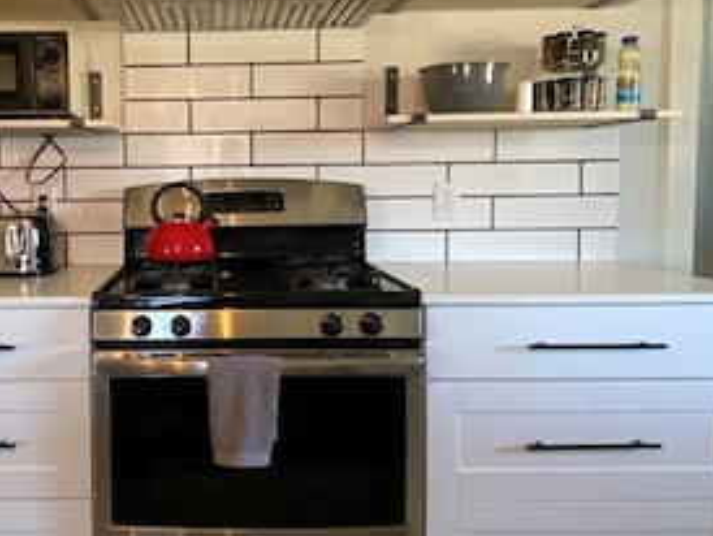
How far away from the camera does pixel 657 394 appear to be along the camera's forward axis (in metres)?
1.92

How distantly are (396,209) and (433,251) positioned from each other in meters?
0.18

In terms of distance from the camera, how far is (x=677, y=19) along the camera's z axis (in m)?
2.47

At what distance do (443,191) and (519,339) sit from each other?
2.30ft

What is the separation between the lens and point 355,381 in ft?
5.81

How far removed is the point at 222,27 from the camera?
2.20m

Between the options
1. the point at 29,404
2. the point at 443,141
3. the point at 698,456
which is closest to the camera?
the point at 29,404

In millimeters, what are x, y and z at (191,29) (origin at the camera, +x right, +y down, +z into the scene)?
(-518, -744, 2194)

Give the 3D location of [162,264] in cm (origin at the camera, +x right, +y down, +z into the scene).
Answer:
(-55, -1, 199)

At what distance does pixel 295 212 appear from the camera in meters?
2.24

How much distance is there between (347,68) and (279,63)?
0.21 m

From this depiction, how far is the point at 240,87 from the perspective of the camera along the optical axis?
2248mm

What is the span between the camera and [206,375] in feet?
5.47

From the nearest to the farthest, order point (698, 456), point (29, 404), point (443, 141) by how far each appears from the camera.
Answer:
point (29, 404), point (698, 456), point (443, 141)

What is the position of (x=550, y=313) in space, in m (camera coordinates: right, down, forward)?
(0.43, 0.10, 1.86)

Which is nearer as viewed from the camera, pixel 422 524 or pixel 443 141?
pixel 422 524

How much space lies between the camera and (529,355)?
186 cm

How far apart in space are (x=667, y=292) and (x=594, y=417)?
0.34 metres

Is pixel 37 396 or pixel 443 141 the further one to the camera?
pixel 443 141

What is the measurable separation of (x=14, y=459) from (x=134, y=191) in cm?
88

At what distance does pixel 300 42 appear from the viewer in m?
2.27

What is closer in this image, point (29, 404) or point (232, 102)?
point (29, 404)

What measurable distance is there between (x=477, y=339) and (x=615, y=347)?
0.32 m
